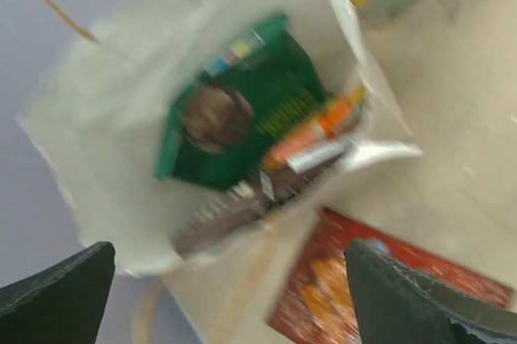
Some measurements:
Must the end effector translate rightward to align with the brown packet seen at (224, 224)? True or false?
false
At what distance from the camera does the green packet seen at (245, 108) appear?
Approximately 43.7cm.
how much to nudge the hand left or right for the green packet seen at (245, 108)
0.5cm right, more or less.
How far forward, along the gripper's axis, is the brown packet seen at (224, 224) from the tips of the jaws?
Roughly 9.3cm.
